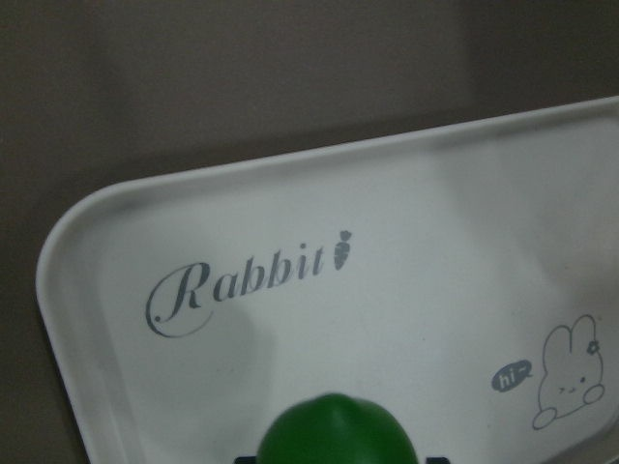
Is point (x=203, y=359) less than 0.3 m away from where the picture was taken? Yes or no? Yes.
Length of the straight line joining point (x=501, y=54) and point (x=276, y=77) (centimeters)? 11.1 cm.
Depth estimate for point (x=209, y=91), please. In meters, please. 0.165 m.
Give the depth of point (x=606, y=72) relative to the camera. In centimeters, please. 23.6 cm.
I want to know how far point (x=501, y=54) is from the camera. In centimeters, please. 20.9 cm.
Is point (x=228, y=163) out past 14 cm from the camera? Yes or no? Yes.
